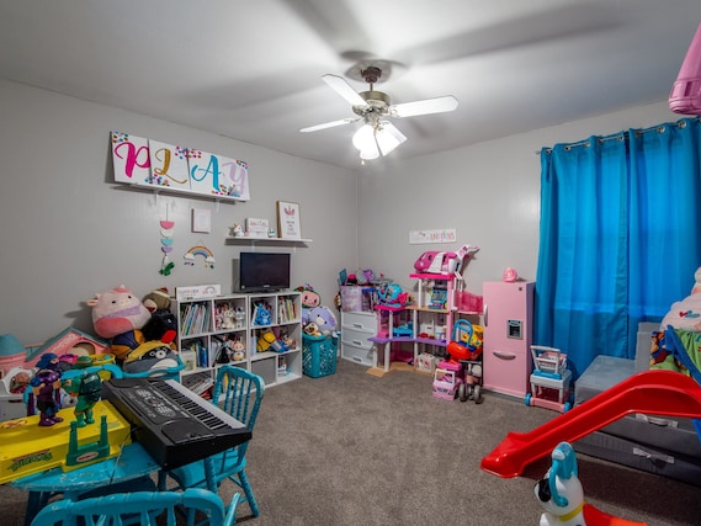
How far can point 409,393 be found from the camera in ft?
10.7

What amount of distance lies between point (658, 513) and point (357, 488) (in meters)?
1.49

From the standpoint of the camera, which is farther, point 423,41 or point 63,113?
point 63,113

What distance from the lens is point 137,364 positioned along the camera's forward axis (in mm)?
2457

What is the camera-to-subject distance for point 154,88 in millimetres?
2548

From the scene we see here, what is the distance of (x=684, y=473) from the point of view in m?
1.88

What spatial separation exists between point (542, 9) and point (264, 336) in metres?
3.27

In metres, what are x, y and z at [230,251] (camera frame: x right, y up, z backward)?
(-1.18, 0.11, -3.60)

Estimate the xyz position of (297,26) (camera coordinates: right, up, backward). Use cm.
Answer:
(-27, 122, -186)

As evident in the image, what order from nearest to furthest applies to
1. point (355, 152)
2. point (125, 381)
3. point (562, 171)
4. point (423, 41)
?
point (125, 381) < point (423, 41) < point (562, 171) < point (355, 152)

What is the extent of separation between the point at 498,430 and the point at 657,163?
2.34 meters

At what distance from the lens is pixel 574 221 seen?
3.00m

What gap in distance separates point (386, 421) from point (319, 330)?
4.58 ft

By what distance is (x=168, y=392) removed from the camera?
141 cm

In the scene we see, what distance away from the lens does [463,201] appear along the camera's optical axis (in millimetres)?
3796

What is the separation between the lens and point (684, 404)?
1426 mm

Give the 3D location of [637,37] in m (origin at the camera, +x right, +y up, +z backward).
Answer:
(1.56, 1.22, -1.88)

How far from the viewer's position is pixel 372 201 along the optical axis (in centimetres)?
463

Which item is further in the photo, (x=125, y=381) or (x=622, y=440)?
(x=622, y=440)

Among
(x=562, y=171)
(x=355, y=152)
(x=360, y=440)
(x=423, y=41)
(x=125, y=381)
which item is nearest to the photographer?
(x=125, y=381)

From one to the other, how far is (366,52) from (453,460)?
2.51 m

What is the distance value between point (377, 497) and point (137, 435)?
4.22ft

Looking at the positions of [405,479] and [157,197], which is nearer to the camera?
[405,479]
